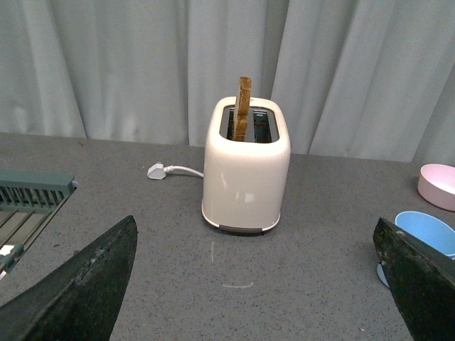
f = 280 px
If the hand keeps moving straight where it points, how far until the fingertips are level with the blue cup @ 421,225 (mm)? 237 mm
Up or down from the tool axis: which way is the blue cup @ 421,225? down
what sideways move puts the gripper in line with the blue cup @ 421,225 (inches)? 10.7 in to the right
